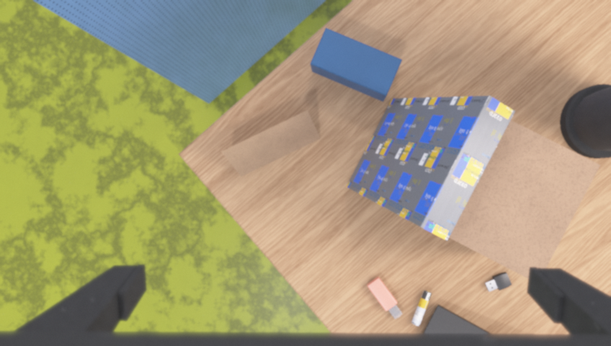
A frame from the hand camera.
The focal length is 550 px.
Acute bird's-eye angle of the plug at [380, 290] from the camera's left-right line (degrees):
54
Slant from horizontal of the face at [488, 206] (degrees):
0
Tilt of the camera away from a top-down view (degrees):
4
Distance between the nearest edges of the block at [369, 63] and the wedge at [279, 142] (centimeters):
5.3
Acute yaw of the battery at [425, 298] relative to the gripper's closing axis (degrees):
69
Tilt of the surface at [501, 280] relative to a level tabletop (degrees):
1
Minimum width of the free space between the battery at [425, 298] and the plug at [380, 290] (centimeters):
1.5
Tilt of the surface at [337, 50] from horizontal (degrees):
0
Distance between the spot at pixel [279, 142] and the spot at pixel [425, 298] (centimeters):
26.5
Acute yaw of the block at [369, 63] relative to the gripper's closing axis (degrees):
23
